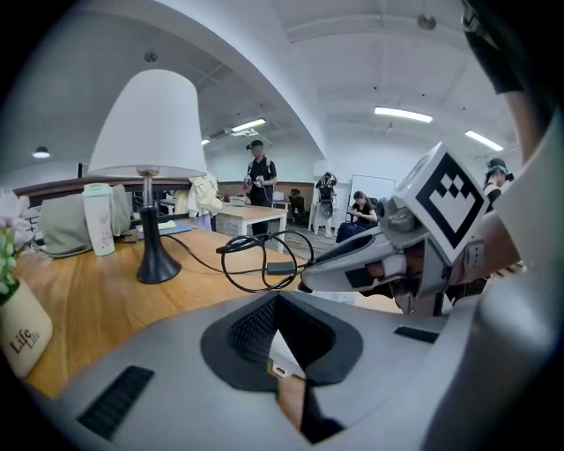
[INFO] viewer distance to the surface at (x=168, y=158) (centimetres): 12.8
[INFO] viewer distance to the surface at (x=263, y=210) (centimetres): 149.3
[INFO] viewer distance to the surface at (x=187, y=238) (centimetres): 40.8
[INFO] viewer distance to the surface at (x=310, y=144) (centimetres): 262.7
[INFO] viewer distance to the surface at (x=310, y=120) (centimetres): 208.0
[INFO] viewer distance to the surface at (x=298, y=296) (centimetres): 9.4
